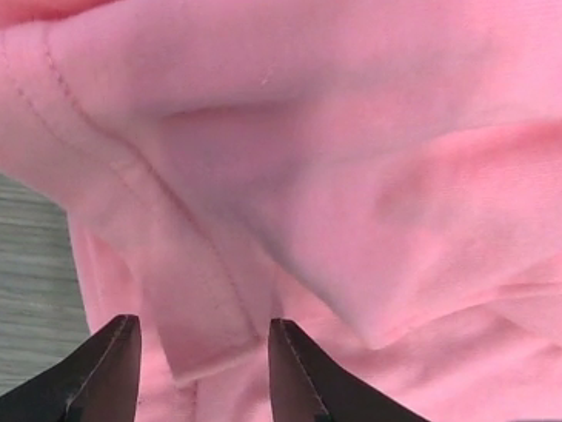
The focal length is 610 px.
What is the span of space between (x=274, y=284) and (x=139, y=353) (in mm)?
37

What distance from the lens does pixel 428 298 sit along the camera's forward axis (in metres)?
0.140

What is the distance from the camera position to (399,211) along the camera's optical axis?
12.8cm

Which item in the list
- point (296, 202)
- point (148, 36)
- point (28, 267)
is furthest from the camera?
point (28, 267)

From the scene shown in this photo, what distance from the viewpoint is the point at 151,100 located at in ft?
0.322

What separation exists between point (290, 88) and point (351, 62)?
10 millimetres

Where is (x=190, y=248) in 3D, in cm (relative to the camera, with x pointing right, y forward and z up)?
(-2.1, 13.4, -0.9)

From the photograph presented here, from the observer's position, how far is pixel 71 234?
0.147 m

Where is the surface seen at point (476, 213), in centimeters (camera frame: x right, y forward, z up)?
(3.9, 12.8, -0.1)

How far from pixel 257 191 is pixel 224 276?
0.095ft

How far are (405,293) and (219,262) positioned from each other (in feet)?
0.138

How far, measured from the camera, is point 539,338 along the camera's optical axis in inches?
6.43

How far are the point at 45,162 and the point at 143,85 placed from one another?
0.026 m

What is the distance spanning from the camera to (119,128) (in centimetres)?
10.3

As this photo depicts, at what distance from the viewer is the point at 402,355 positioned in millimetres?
163

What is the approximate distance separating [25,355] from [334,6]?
12.4 cm

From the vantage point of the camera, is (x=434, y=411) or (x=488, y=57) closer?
(x=488, y=57)

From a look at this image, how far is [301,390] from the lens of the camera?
0.100 m

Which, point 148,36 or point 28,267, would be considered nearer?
point 148,36

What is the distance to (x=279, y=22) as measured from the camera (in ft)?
0.312

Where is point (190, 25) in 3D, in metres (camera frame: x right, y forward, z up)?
(-0.014, 0.094, 0.028)

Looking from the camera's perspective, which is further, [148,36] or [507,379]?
[507,379]

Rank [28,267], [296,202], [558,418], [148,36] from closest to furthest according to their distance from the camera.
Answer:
[148,36]
[296,202]
[28,267]
[558,418]
